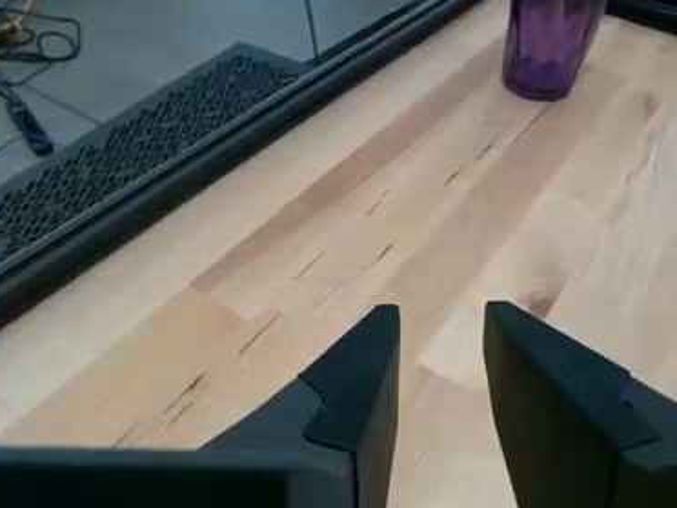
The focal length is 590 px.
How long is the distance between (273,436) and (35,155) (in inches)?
74.71

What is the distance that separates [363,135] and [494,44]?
203mm

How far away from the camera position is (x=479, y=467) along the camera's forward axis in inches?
10.59

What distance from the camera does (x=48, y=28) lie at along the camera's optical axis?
2245 mm

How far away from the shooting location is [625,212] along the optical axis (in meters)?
0.39

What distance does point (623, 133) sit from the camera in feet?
1.49

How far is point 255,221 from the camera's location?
0.38 metres

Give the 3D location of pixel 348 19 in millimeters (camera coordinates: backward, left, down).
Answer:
(-2355, -42, -951)

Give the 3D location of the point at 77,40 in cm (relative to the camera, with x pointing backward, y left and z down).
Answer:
(-217.0, 93.6, -76.8)

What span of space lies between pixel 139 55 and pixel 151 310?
2.02 metres

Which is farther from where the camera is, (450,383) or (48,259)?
(48,259)

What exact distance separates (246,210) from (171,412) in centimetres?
14.4

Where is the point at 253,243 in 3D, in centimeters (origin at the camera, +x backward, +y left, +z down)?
(-36.8, 5.1, -0.7)

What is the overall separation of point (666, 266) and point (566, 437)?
13.33 inches

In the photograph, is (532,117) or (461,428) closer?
(461,428)

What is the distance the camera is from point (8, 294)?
0.32 meters

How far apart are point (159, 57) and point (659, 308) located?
2088mm

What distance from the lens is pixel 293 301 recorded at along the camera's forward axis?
1.105 feet

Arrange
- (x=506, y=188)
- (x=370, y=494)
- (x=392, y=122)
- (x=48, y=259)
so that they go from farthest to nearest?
(x=392, y=122)
(x=506, y=188)
(x=48, y=259)
(x=370, y=494)

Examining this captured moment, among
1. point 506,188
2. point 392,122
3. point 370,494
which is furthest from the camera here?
point 392,122

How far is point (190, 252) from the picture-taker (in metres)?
0.36

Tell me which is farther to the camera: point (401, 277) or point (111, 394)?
point (401, 277)

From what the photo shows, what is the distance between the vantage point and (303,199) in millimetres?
396
